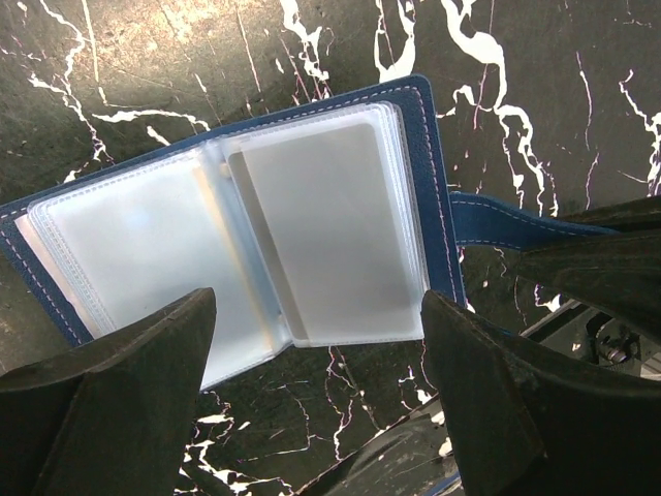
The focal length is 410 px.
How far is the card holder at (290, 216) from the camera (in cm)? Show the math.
Physical span ≈ 12.8 cm
Edges: (66, 294), (418, 214)
Span in the image = √((418 − 66)² + (294 − 214)²) = 361 px
Distance from the camera = focal length × physical span ÷ span in the image = 410 × 12.8 ÷ 361 = 14.5 cm
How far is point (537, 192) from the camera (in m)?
0.22
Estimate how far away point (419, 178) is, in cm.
13.4
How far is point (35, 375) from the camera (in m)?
0.07
